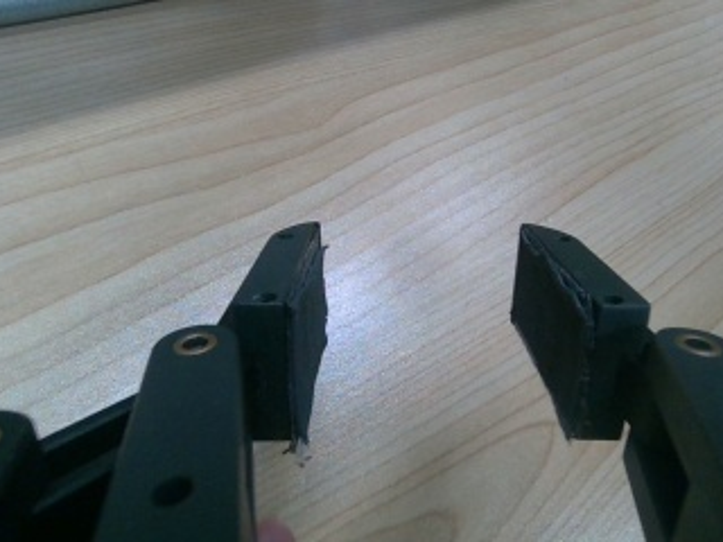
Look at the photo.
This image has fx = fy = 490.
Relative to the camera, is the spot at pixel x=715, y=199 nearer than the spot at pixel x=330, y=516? No.
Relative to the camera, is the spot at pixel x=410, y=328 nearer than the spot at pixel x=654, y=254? Yes.
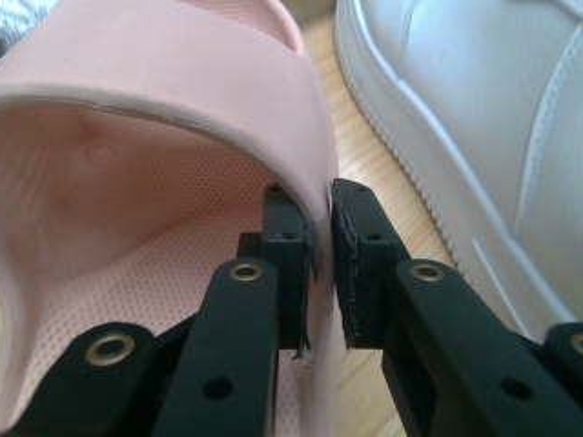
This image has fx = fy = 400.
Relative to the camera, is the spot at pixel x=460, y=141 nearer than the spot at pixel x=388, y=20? Yes.
